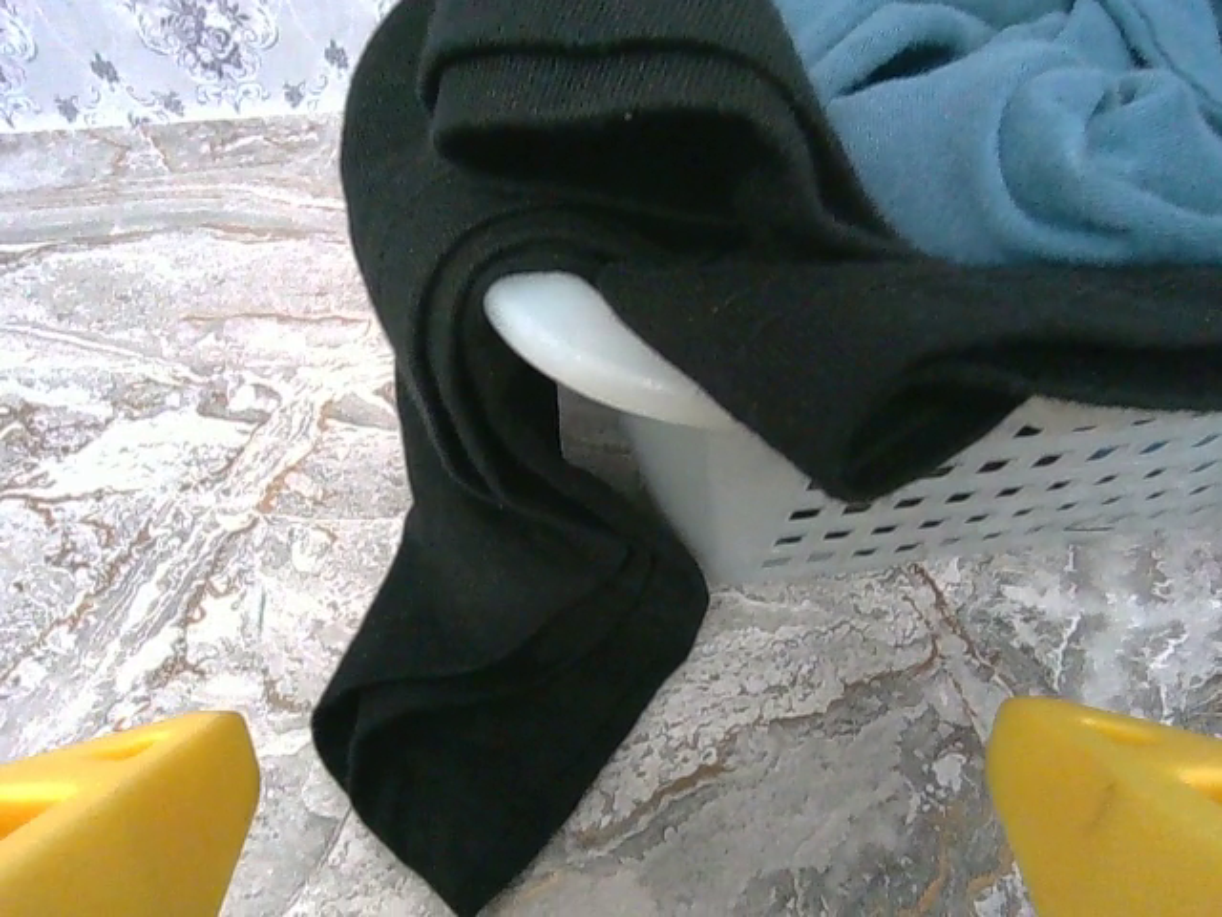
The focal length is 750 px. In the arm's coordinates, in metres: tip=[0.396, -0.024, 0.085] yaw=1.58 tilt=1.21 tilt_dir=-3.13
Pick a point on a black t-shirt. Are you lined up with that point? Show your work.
Black t-shirt: at (514, 574)
Where the gripper would land, going straight down: (625, 892)
Error right in the picture ≈ -0.022 m
Error up in the picture ≈ 0.057 m
Picture right, in the arm's axes = (cos(yaw), sin(yaw)) = (cos(1.58), sin(1.58)) = (-0.009, 1.000)
Picture up, in the arm's axes = (-sin(yaw), cos(yaw)) = (-1.000, -0.009)
Move = error right × picture right + error up × picture up = -0.022 × (-0.009, 1.000) + 0.057 × (-1.000, -0.009) = (-0.057, -0.023) m
Target = tip + move = (0.396, -0.024) + (-0.057, -0.023) = (0.339, -0.047) m
Distance to move = √((-0.057)² + (-0.023)²) = 0.061 m
Lined up (within 0.02 m)? 0.061 ≥ 0.02, so no
